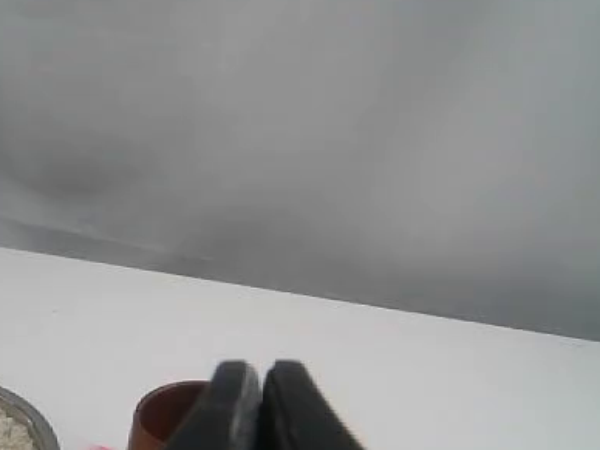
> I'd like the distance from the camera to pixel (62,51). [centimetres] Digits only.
85.3
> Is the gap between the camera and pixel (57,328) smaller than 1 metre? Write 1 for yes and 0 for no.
1
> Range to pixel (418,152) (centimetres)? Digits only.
80.5
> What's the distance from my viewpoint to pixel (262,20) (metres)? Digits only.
0.800
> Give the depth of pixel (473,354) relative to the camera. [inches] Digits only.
26.2
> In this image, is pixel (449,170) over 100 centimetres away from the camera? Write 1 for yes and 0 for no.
0
